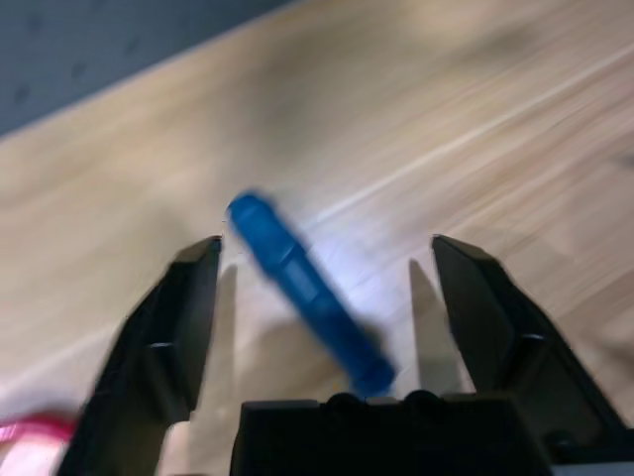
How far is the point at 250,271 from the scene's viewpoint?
15.7cm

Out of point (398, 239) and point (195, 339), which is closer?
point (195, 339)

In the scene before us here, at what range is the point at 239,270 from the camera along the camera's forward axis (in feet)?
0.516

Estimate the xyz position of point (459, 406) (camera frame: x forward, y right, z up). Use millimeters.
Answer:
(62, 23, -27)

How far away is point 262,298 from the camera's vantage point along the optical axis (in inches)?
6.07

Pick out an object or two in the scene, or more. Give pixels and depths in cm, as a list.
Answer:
- small blue-handled screwdriver [302,287]: 14.5 cm

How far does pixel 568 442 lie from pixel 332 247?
107 millimetres

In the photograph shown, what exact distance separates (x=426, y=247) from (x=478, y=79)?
0.085m

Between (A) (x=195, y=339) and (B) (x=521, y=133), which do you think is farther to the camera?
(B) (x=521, y=133)

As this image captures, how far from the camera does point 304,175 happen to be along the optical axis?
0.168m

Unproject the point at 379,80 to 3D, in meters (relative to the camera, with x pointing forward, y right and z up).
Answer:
(0.180, 0.029, 0.074)

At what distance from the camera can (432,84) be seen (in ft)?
0.589

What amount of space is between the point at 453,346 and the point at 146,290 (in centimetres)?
12.3

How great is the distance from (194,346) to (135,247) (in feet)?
0.265

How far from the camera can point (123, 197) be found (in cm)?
16.5

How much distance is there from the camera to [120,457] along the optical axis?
0.067 metres

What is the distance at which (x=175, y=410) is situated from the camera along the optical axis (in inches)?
3.56

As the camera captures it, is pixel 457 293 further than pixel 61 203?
No
